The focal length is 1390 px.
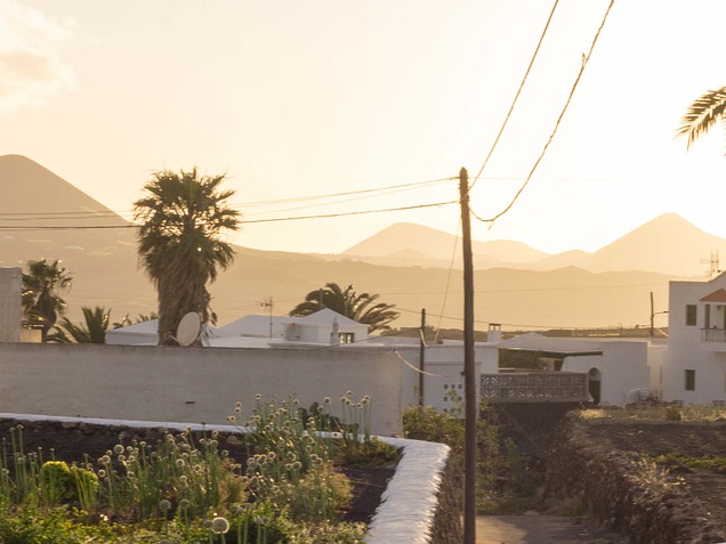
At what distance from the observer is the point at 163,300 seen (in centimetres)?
4220

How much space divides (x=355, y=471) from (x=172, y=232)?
28117 millimetres

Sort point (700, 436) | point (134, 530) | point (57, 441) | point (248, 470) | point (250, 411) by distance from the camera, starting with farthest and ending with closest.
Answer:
1. point (700, 436)
2. point (250, 411)
3. point (57, 441)
4. point (248, 470)
5. point (134, 530)

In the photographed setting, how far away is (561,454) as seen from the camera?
39680 millimetres

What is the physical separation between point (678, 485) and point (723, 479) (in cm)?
170

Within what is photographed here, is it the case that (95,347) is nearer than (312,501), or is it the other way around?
(312,501)

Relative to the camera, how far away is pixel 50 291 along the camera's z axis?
58.8 m

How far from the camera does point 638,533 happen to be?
2537cm

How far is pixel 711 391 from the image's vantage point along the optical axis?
64542 mm

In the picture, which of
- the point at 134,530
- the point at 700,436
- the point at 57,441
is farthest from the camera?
the point at 700,436

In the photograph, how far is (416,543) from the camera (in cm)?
970

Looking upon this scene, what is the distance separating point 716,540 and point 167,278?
23.8 meters

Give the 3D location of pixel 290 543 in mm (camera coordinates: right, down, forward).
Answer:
(-474, 1776, 9040)

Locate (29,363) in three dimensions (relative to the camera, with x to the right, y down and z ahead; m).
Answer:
(-6.50, 1.79, 27.26)

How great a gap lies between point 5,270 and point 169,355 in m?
9.52

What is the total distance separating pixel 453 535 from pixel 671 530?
9.89 m

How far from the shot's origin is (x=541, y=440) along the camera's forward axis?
48830 mm

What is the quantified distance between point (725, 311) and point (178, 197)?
32.3 metres

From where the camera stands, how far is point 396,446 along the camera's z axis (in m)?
15.9

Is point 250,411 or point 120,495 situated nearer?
point 120,495

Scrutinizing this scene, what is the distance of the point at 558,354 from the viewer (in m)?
71.7

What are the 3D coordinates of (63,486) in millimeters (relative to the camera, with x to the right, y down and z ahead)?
(-2626, 1883, 12205)

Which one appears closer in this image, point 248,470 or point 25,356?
point 248,470
